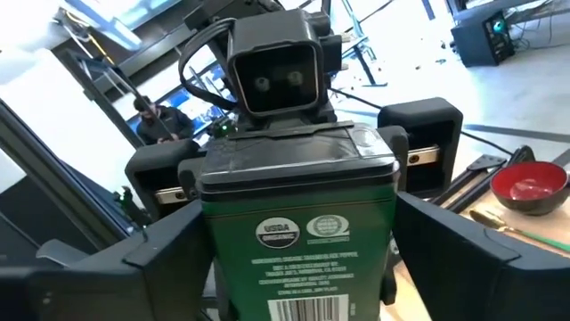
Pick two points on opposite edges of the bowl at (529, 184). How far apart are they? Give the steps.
Real size ≈ 10.3 cm
Edge pixels: (530, 161), (530, 214)
Size in pixels = 214 - 161 = 53 px
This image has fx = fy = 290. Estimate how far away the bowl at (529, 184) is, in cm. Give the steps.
Depth = focal length · real size / size in pixels = 290 · 10.3 / 53 = 56.4 cm
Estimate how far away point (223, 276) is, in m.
0.096
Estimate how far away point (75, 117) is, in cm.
299.2
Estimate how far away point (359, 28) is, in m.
3.736
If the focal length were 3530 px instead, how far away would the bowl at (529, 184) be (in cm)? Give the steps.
Depth = focal length · real size / size in pixels = 3530 · 10.3 / 53 = 686.0 cm
